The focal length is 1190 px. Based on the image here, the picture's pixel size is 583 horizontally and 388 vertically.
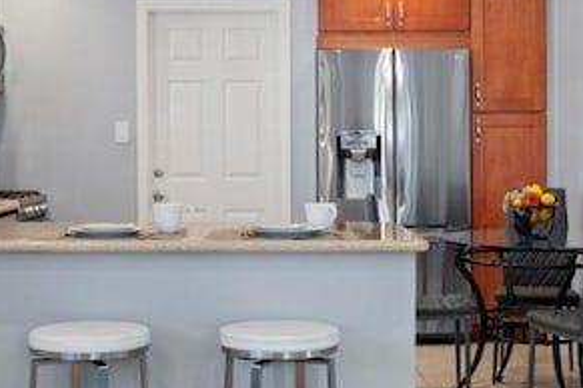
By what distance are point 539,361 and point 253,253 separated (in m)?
3.08

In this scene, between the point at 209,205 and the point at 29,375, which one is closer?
the point at 29,375

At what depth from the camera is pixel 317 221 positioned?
153 inches

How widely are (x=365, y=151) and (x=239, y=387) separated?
128 inches

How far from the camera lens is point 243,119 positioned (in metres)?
6.92

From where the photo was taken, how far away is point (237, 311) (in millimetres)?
3716

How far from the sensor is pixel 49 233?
4.05m

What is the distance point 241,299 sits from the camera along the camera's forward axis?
3.72 meters

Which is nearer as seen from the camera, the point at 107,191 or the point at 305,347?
the point at 305,347

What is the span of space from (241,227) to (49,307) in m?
0.76

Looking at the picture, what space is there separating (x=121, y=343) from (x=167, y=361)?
40cm

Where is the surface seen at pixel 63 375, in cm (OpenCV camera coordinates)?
(-71, 56, 371)

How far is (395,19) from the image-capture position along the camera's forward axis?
6.92m

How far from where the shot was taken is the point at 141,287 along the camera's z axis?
3720mm

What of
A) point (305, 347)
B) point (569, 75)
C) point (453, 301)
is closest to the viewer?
point (305, 347)

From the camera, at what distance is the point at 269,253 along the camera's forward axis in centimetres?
369

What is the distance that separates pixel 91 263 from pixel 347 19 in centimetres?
354

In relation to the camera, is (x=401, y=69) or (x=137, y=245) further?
(x=401, y=69)

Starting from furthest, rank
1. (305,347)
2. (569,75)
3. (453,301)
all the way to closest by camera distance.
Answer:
(569,75) → (453,301) → (305,347)

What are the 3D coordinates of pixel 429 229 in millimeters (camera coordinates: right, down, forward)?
(791, 200, 6844)

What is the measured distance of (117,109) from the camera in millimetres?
6849

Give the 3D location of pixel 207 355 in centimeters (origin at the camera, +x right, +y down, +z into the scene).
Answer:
(-26, 50, 373)

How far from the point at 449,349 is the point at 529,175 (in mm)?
1126
